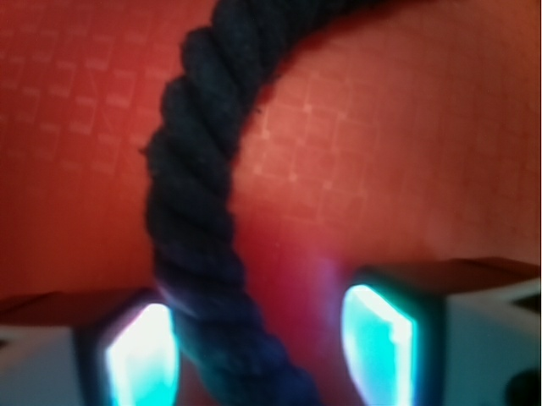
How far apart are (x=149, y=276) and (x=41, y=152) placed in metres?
0.040

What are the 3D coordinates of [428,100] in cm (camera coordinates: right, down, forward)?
(4.0, -2.5, 6.3)

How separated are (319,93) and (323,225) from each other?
0.030m

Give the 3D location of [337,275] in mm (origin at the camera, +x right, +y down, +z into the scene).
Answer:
(18, 16, 64)

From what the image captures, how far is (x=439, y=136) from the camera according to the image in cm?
6.3

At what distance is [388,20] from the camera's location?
6.3cm

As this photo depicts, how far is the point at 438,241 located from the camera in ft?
0.209

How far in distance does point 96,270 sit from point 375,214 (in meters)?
0.066

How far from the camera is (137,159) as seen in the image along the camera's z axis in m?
0.063

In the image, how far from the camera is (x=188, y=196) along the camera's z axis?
0.052m

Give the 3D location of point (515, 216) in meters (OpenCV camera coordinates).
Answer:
(0.064, 0.002, 0.064)

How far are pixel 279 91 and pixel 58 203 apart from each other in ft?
0.191

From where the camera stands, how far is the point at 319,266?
2.52 inches

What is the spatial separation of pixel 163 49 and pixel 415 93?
0.060m

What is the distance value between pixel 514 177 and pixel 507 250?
0.72 inches

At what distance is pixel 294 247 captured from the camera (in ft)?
0.210

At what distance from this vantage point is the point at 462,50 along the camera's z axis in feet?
0.207

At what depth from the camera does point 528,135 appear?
64 mm
